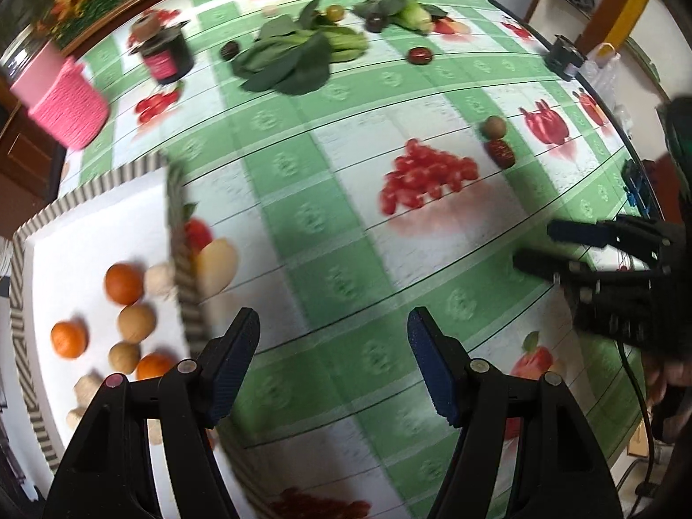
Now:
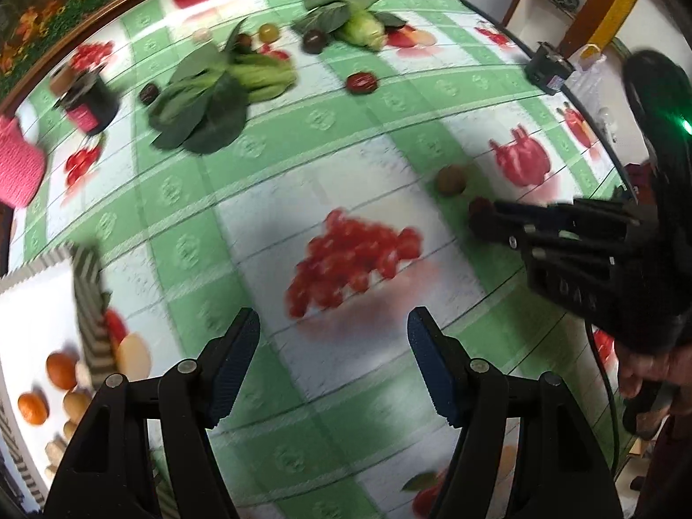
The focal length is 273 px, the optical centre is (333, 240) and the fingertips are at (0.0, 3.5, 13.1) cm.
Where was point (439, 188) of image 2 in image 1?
[485, 134]
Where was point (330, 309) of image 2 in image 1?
[415, 210]
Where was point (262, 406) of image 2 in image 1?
[356, 297]
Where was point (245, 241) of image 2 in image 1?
[341, 157]
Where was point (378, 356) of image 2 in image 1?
[454, 251]
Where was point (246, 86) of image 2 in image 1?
[332, 46]
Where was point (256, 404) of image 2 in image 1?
[350, 295]
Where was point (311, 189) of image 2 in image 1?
[392, 124]
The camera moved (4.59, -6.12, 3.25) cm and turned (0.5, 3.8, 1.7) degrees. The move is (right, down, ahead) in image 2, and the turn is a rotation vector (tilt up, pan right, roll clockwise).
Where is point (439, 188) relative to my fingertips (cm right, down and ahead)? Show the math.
In image 1: (485, 134)
Lens distortion: too large to triangulate
Estimated depth ~ 17.8 cm
Right of the camera ~ 7.4 cm
Down from the camera ~ -3.6 cm
Offset = (right, down, depth) - fingertips = (7.4, -3.6, 17.8) - (0.0, 3.5, 13.1) = (7.4, -7.1, 4.7) cm
Between the fingers? no
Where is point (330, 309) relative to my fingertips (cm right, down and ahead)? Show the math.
In image 1: (415, 210)
Lens distortion: small
Without the rotation = (415, 210) rotated by (-0.5, -3.8, -1.7) degrees = (395, 211)
Shift in y = 211 - 309 = -98 px
Pixels from centre = 211 - 240 = -29 px
Depth = (focal length * move down - pixels from centre * move ahead) / shift = (273 * (-6.12) - (-29) * 3.25) / (-98) = (-1670.76 - (-94.25)) / (-98) = -1576.51 / (-98) = 16.1 cm
Right of the camera = (x - centre x) * depth / focal length = (330 - 333) * 16.1 / 273 = -0.2 cm
Down from the camera = (y - centre y) * depth / focal length = (309 - 240) * 16.1 / 273 = 4.1 cm
Offset = (right, down, depth) - fingertips = (-0.2, 4.1, 16.1) - (0.0, 3.5, 13.1) = (-0.2, 0.6, 3.0) cm
Between the fingers? no
